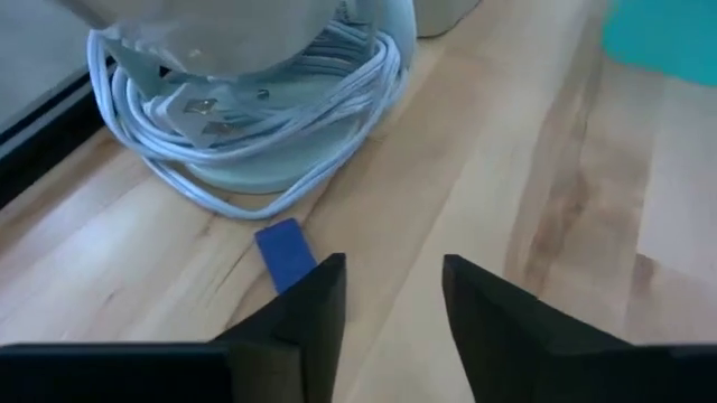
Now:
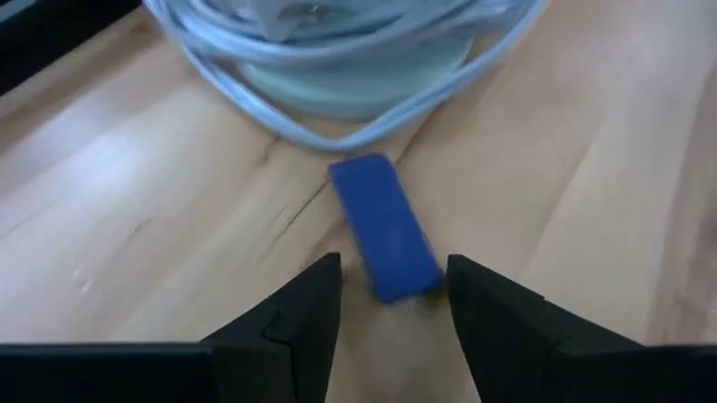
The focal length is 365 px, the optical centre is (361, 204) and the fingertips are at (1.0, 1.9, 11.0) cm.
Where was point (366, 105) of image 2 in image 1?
[279, 182]
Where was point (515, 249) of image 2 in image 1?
[394, 276]
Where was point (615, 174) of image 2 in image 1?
[469, 210]
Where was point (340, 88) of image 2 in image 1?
[256, 173]
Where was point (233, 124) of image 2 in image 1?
[181, 207]
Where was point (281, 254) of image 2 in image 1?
[219, 302]
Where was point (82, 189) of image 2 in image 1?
[67, 270]
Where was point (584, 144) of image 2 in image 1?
[447, 189]
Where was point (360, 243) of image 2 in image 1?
[276, 288]
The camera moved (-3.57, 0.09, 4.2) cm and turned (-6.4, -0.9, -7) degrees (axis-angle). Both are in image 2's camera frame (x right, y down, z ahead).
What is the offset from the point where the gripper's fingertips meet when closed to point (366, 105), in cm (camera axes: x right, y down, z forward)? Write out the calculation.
Same point in image 1: (279, 182)
Lens distortion: small
Without the rotation = (279, 182) rotated by (6.4, 0.9, 7) degrees = (290, 131)
Shift in x = 290 - 366 = -76 px
Pixels from centre = 290 - 361 = -71 px
Depth = (focal length * move right - pixels from centre * move ahead) / shift = (365 * (-3.57) - (-71) * 4.2) / (-76) = (-1303.05 - (-298.2)) / (-76) = -1004.85 / (-76) = 13.2 cm
Right of the camera = (x - centre x) * depth / focal length = (366 - 361) * 13.2 / 365 = 0.2 cm
Down from the camera = (y - centre y) * depth / focal length = (105 - 204) * 13.2 / 365 = -3.6 cm
Offset = (right, down, depth) - fingertips = (0.2, -3.6, 13.2) - (1.0, 1.9, 11.0) = (-0.8, -5.5, 2.2) cm
If I closed now, would that point be between the fingertips? no
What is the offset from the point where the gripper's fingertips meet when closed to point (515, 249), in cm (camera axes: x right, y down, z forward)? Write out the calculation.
Same point in image 1: (394, 276)
Lens distortion: small
Without the rotation = (394, 276) rotated by (6.4, 0.9, 7) degrees = (393, 238)
Shift in x = 393 - 515 = -122 px
Pixels from centre = 393 - 361 = 32 px
Depth = (focal length * move right - pixels from centre * move ahead) / shift = (365 * (-3.57) - 32 * 4.2) / (-122) = (-1303.05 - 134.4) / (-122) = -1437.45 / (-122) = 11.8 cm
Right of the camera = (x - centre x) * depth / focal length = (515 - 361) * 11.8 / 365 = 5.0 cm
Down from the camera = (y - centre y) * depth / focal length = (249 - 204) * 11.8 / 365 = 1.5 cm
Offset = (right, down, depth) - fingertips = (5.0, 1.5, 11.8) - (1.0, 1.9, 11.0) = (4.0, -0.4, 0.8) cm
If I closed now, would that point be between the fingertips? maybe
